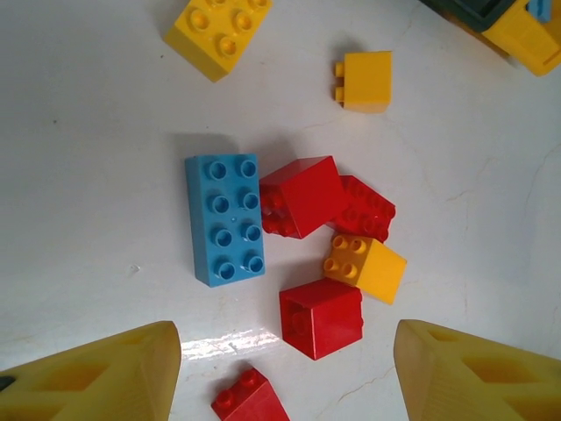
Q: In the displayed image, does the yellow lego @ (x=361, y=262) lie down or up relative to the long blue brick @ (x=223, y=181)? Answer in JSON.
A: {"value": "down"}
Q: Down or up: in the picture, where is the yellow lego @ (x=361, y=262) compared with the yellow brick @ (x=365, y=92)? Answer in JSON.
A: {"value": "down"}
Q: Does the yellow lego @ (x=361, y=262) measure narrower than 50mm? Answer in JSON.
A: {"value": true}
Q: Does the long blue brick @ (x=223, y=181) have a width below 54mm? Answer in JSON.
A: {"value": true}
